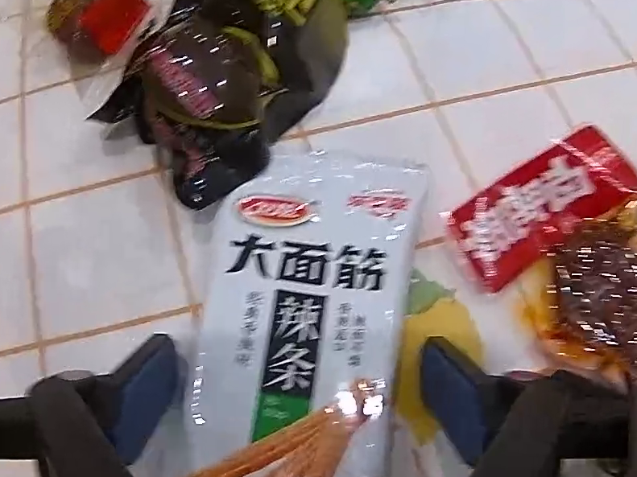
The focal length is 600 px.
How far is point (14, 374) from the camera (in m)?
0.161
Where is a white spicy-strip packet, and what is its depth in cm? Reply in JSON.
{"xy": [286, 409], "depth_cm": 15.0}
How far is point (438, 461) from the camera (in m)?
0.153
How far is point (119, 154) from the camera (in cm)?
19.7
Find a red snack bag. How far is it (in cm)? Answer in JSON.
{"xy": [581, 177], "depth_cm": 17.4}
